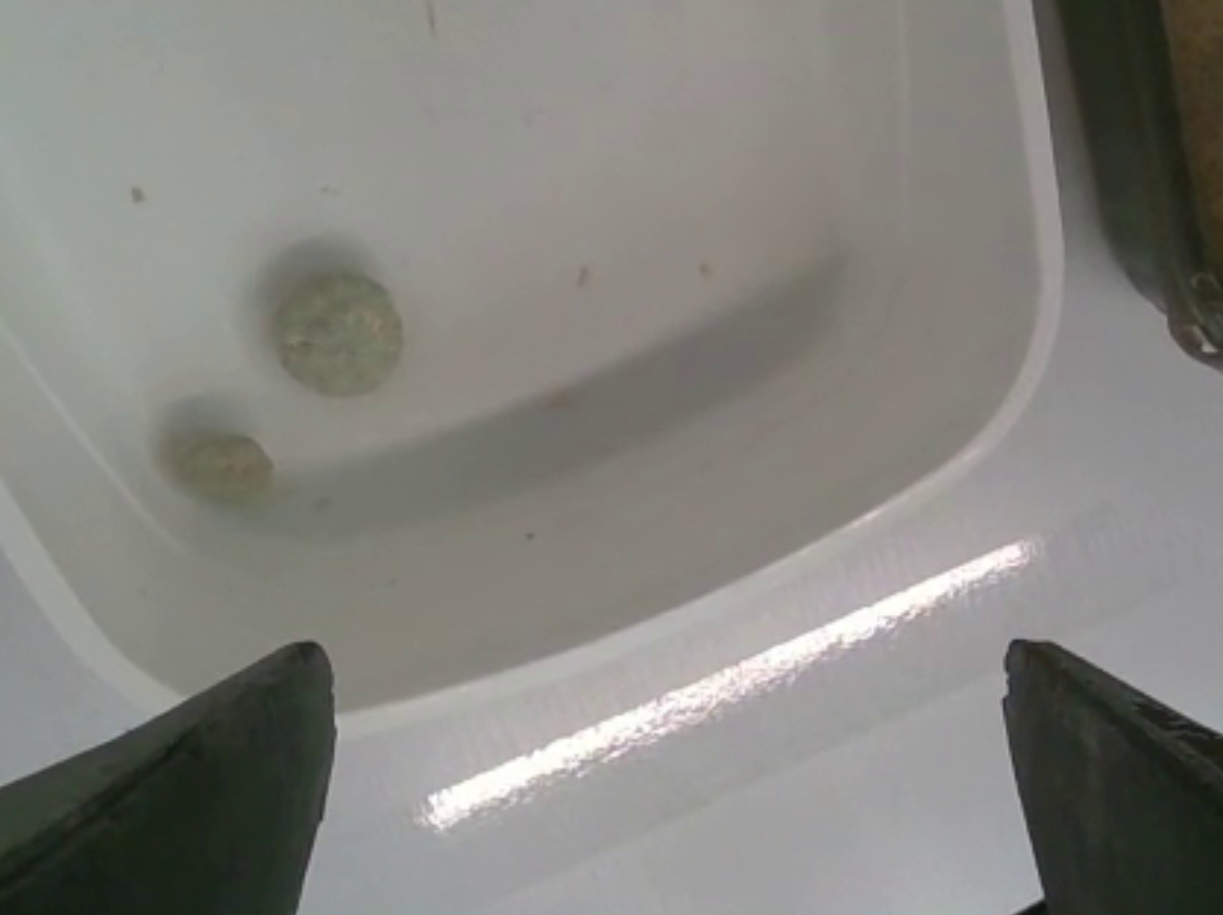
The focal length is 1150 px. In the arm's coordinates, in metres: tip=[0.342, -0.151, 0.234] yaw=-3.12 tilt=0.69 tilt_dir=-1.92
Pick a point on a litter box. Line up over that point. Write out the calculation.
Litter box: pixel (664, 115)
Going straight down, the gripper lands at: (473, 433)
Error right in the image ≈ 0.061 m
Error up in the image ≈ 0.094 m
Image right, in the arm's axes = (cos(yaw), sin(yaw)) = (cos(-3.12), sin(-3.12)) = (-1.000, -0.022)
Image up, in the arm's axes = (-sin(yaw), cos(yaw)) = (0.022, -1.000)
Move = error right · image right + error up · image up = 0.061 · (-1.000, -0.022) + 0.094 · (0.022, -1.000) = (-0.059, -0.095) m
New position = tip + move = (0.342, -0.151) + (-0.059, -0.095) = (0.283, -0.246) m
Length of the move = √((-0.059)² + (-0.095)²) = 0.112 m
Lined up already (within 0.02 m)? 0.112 ≥ 0.02, so no
